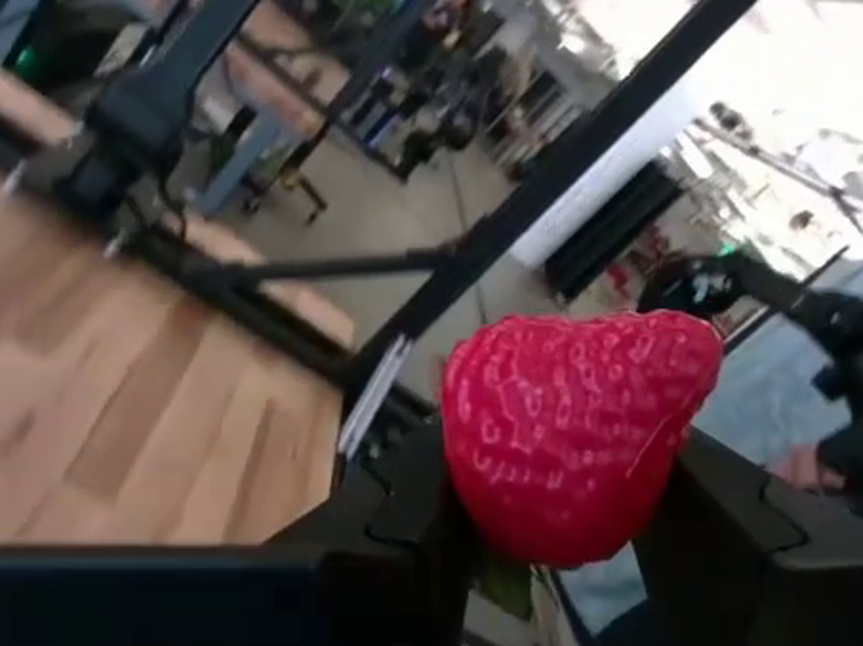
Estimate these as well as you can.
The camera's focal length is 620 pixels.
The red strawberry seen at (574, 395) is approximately 30 millimeters in width.
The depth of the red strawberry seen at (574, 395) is 73 millimeters.
